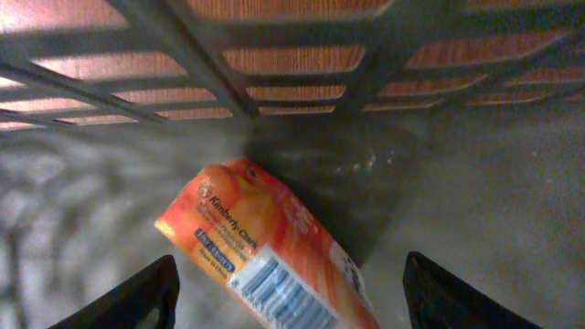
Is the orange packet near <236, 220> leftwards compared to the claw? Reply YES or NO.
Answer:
YES
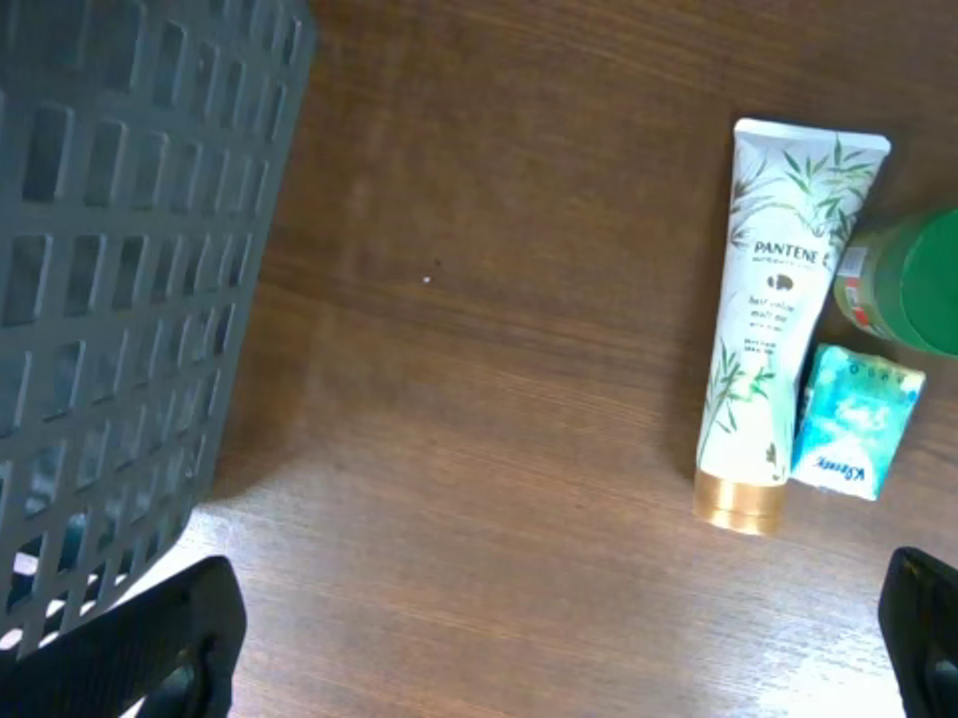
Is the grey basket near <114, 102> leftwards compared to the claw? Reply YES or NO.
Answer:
YES
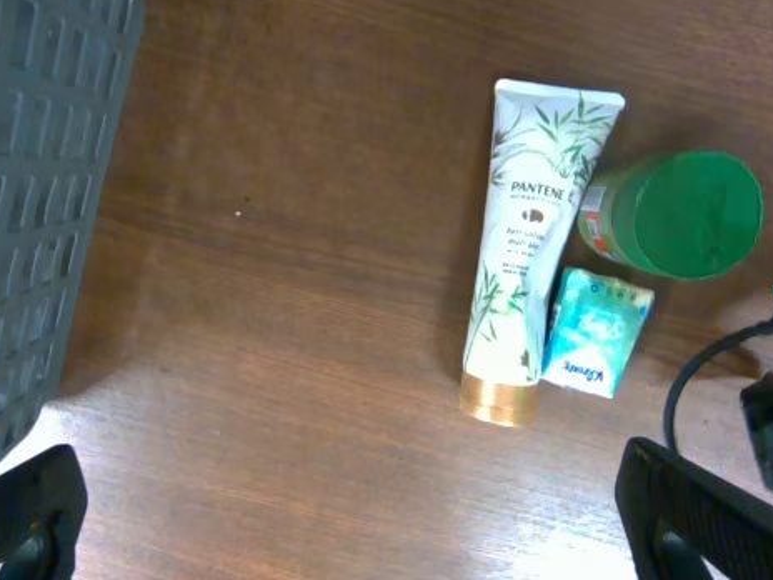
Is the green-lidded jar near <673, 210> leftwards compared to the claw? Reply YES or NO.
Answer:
NO
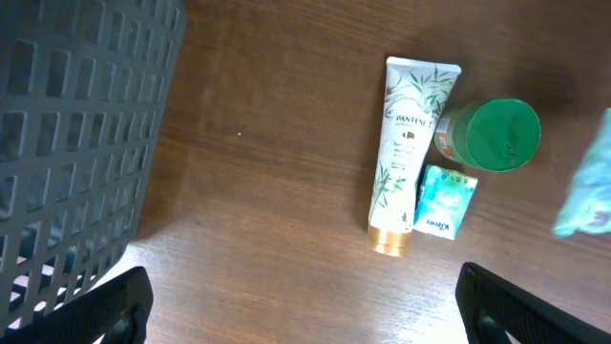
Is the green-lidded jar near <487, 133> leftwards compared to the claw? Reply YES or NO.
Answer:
NO
